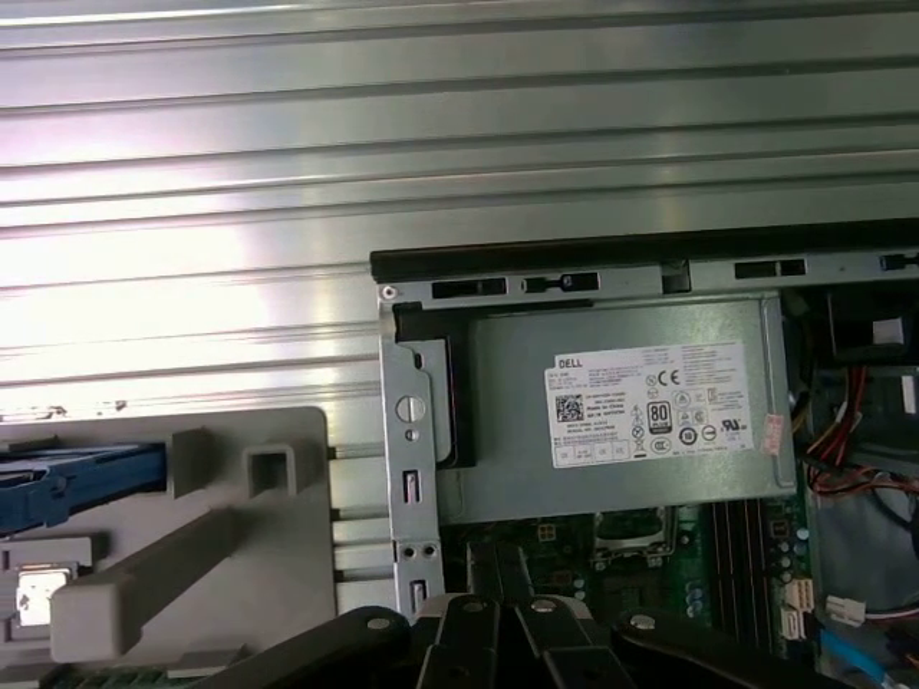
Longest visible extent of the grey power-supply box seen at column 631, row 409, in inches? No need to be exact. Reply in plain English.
The estimated length of the grey power-supply box seen at column 631, row 409 is 5 in.
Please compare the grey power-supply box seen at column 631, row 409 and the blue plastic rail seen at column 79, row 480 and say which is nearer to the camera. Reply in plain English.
Of the two, the grey power-supply box seen at column 631, row 409 and the blue plastic rail seen at column 79, row 480, the one nearest the camera is the grey power-supply box.
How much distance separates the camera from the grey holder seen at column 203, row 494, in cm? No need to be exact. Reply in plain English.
The z-distance from the camera to the grey holder seen at column 203, row 494 is 36 cm.
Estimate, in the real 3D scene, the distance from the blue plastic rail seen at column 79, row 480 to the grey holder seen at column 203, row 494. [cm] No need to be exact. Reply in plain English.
Measured in 3D, the distance from the blue plastic rail seen at column 79, row 480 to the grey holder seen at column 203, row 494 is 12 cm.
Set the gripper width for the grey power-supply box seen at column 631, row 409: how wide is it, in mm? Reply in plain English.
A gripper closing on the grey power-supply box seen at column 631, row 409 needs an opening of about 77 mm.
